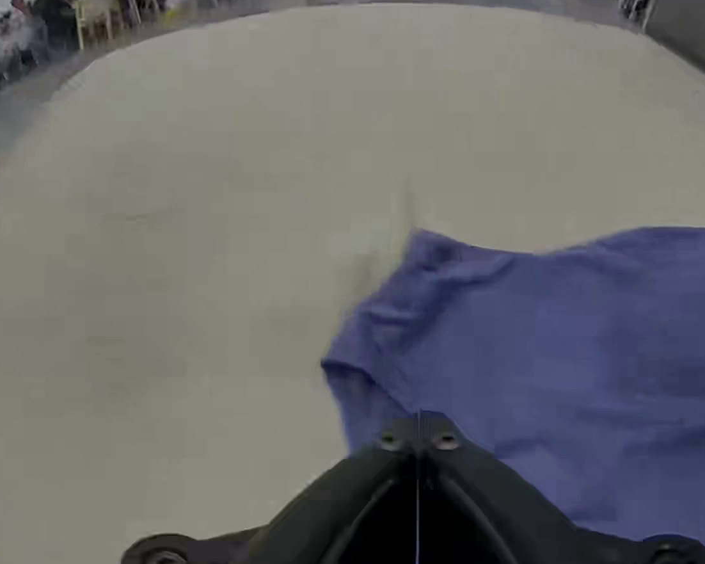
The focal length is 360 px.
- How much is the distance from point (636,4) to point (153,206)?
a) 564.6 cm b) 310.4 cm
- a
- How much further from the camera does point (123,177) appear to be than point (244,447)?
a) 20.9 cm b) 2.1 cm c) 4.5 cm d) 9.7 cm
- a
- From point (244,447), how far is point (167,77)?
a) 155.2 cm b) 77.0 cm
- b
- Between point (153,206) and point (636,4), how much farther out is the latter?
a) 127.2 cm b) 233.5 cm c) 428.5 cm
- b
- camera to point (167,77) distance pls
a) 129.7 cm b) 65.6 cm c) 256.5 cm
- b
